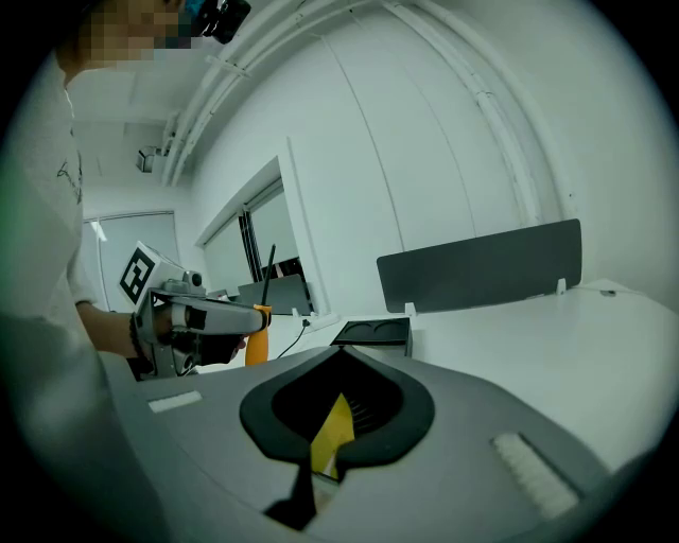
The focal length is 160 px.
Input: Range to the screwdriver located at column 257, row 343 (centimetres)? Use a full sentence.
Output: From the viewpoint of this photo, the screwdriver located at column 257, row 343 is 16.4 centimetres away.
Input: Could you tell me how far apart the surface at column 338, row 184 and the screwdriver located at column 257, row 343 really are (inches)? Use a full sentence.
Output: Measured point to point, the surface at column 338, row 184 and the screwdriver located at column 257, row 343 are 30.4 inches apart.
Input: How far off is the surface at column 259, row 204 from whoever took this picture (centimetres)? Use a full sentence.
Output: The z-distance from the camera to the surface at column 259, row 204 is 129.8 centimetres.
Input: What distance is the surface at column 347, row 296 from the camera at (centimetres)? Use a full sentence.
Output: Measured from the camera, the surface at column 347, row 296 is 83.6 centimetres away.
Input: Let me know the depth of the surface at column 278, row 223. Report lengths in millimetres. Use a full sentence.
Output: The depth of the surface at column 278, row 223 is 1207 millimetres.
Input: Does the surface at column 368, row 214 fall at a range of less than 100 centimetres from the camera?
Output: yes
